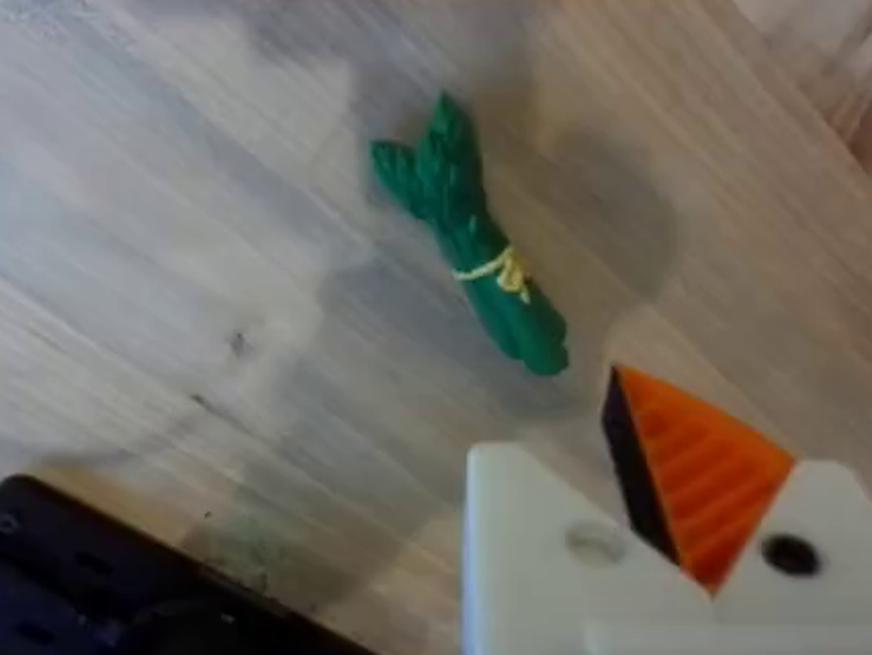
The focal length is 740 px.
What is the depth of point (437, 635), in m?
0.35
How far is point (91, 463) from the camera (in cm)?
28.2
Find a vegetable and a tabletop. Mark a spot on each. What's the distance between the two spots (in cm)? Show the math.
Vegetable: pixel (475, 265), depth ~ 25.7 cm
Tabletop: pixel (86, 234), depth ~ 25.0 cm
Gap across the image ~ 13.1 cm
Depth gap = 25.7 - 25.0 = 0.7 cm
Straight-line distance = sqrt(gap across the image**2 + depth gap**2) = sqrt(13.1**2 + 0.7**2) = 13.1 cm
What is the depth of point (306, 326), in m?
0.28
